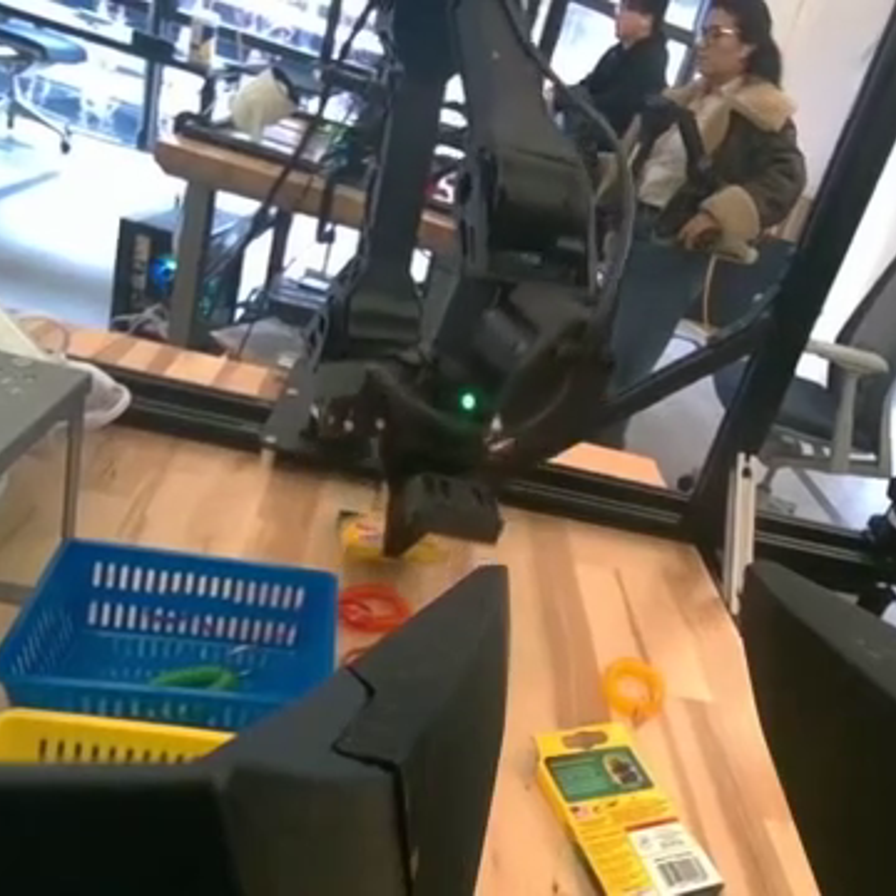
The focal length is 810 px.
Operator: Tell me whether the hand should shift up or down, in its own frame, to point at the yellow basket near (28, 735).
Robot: Move the gripper down.
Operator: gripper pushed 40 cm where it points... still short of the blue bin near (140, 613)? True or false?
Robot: false
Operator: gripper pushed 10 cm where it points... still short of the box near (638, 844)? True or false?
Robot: true
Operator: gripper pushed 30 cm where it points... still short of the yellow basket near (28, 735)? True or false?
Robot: false
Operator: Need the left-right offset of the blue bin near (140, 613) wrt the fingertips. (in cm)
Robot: Just about 26 cm left.
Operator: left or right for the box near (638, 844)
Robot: Right for the box near (638, 844).
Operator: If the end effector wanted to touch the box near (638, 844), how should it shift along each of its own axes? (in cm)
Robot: Go 3 cm right, 30 cm down and 25 cm forward.
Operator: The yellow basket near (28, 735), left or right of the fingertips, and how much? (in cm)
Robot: Roughly 24 cm left.
